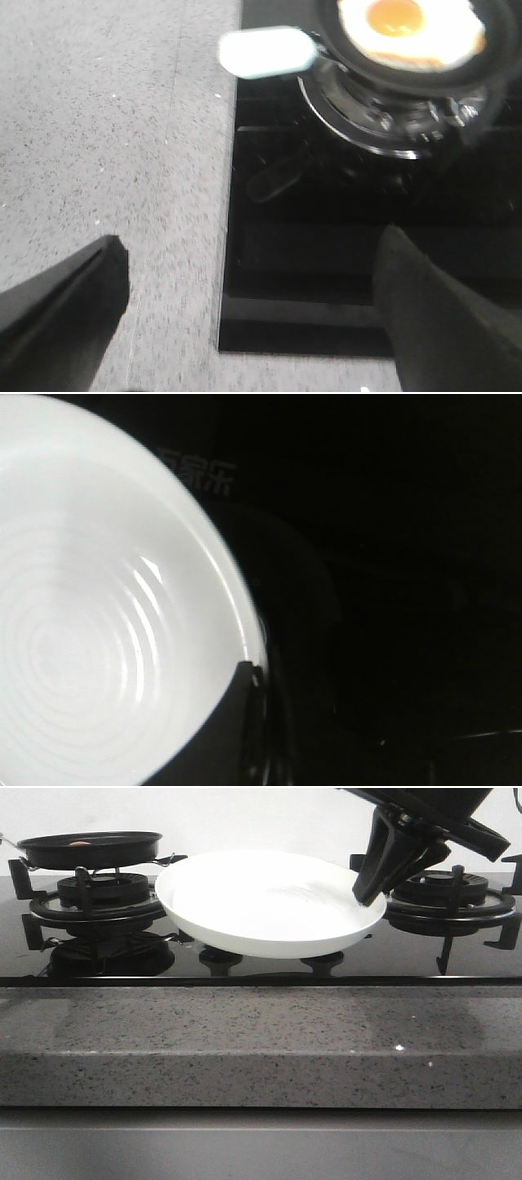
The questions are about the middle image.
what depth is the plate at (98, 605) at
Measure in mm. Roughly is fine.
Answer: 134
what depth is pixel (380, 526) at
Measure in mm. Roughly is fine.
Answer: 163
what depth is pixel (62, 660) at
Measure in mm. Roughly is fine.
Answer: 138
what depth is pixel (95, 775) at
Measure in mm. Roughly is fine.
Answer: 138
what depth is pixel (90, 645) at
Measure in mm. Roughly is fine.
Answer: 135
